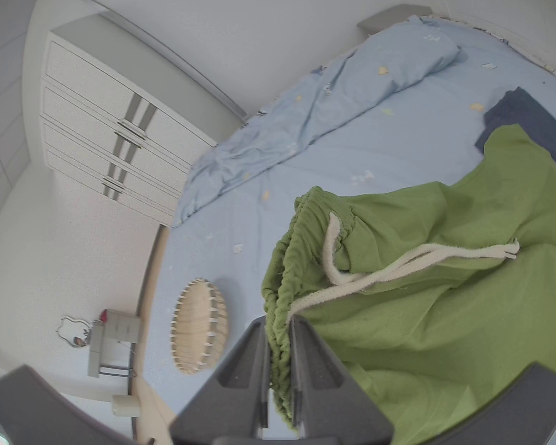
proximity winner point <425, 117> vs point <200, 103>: Point <425, 117>.
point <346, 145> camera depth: 45.1 centimetres.
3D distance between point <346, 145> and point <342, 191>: 14.6 centimetres.
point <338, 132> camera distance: 49.1 centimetres.
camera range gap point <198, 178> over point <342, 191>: 56.7 centimetres.
